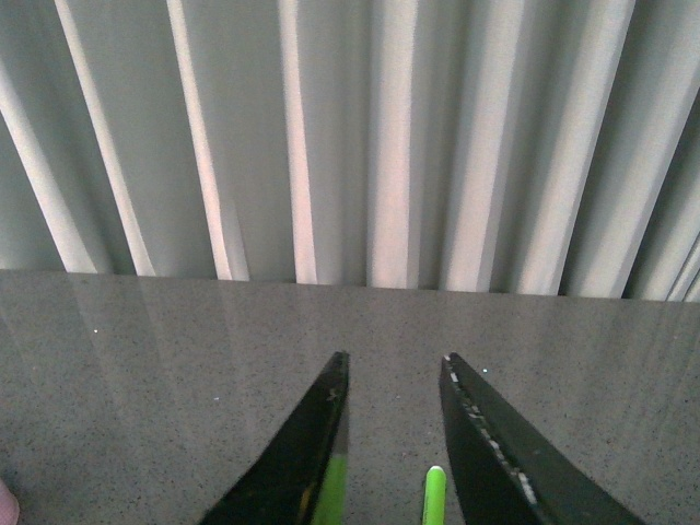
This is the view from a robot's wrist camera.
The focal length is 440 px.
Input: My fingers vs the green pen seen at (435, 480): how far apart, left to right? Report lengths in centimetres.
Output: right 6.2
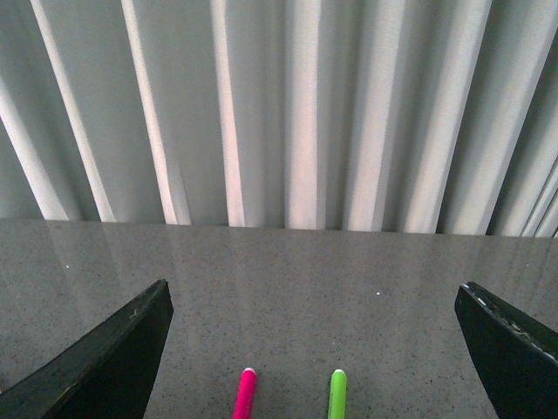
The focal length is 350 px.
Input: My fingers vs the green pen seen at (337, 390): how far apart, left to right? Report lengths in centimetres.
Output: right 5.2
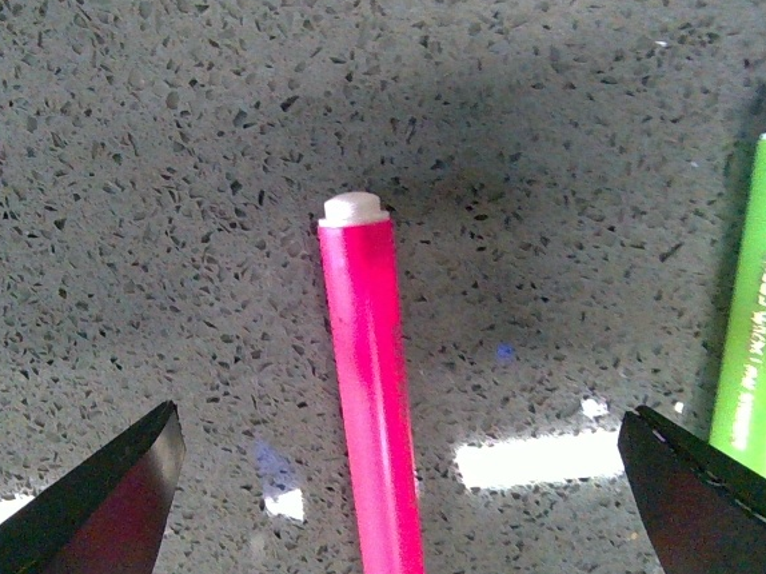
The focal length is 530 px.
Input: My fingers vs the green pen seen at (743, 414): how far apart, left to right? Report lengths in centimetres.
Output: right 8.2
